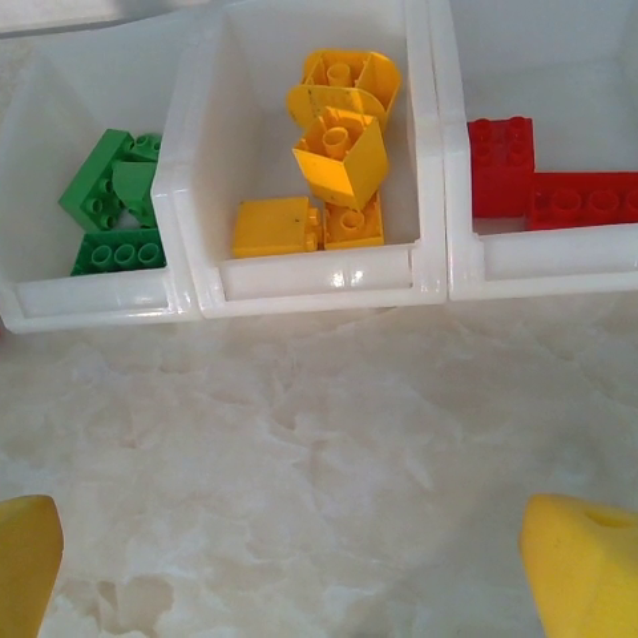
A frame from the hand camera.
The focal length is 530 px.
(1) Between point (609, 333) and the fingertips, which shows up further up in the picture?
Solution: In the picture, point (609, 333) appears further up.
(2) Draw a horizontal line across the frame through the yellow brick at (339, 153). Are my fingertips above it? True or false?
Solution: False.
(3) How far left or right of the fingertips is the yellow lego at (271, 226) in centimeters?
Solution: Taken left-right from the claw, the yellow lego at (271, 226) is located 0.9 centimetres to the left.
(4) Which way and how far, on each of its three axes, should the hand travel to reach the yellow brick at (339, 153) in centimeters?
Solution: Seen from the gripper's frame, the fingertips reach the yellow brick at (339, 153) by moving 2.6 centimetres to the right, 3.6 centimetres up and 20.2 centimetres forward.
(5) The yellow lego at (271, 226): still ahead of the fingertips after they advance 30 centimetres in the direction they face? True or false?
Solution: False
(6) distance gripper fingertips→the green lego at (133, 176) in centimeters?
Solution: Measured at the fingertips, my distance to the green lego at (133, 176) is 28.0 centimetres.
